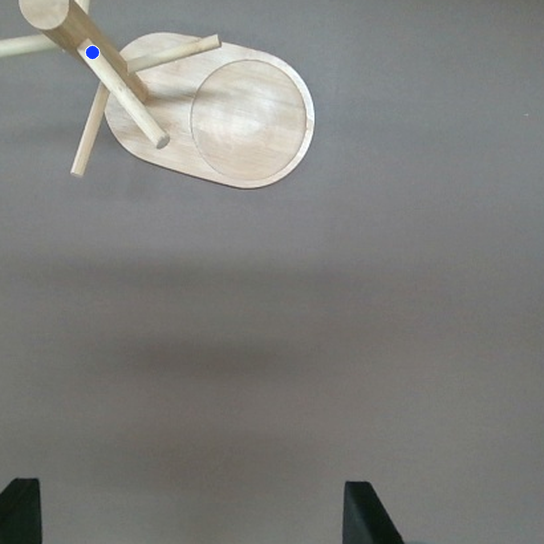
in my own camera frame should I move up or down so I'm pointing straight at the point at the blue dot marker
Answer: up
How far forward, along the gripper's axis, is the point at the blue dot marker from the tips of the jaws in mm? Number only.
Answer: 140
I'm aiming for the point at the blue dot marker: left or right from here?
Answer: left
